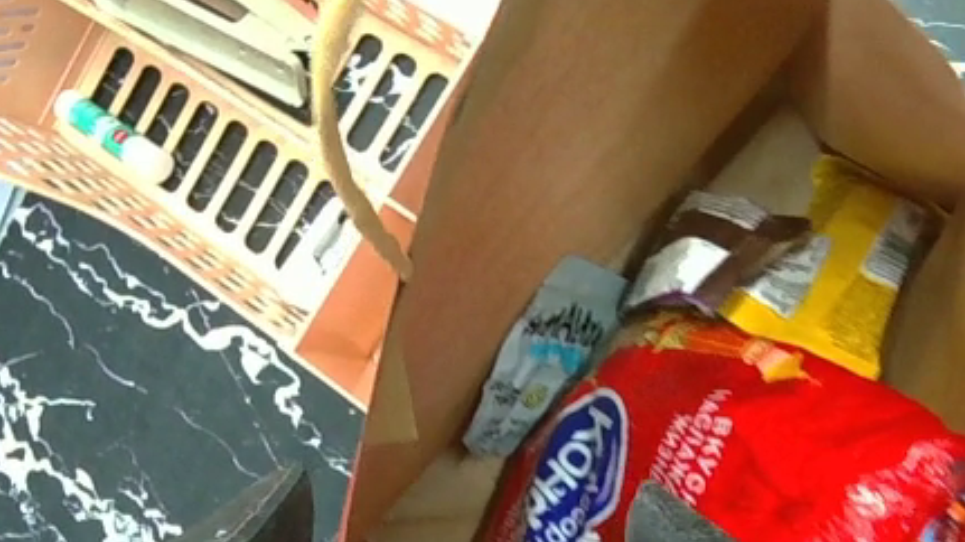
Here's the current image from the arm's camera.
fingertip plane to the red chip bag @ (827,471): 6.2 cm
L/R offset from the gripper to the red chip bag @ (827,471): right by 10.3 cm
finger-to-yellow packet @ (827,298) gap: 24.3 cm
